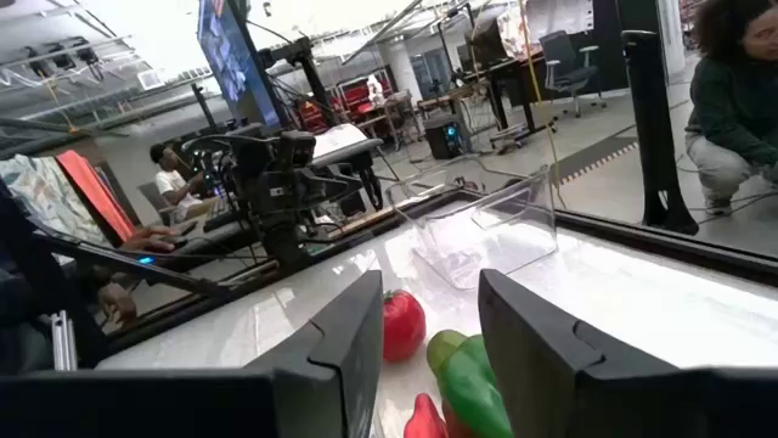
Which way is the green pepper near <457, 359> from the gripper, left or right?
That's right.
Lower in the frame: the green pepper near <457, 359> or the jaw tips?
The green pepper near <457, 359> is lower in the frame.
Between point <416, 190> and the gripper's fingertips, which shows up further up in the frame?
In the frame, point <416, 190> appears further up.
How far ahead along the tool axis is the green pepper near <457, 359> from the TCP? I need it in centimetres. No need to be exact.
12 cm more.
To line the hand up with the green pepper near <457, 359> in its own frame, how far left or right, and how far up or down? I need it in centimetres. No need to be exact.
Move the gripper 3 cm to the right and 13 cm down.
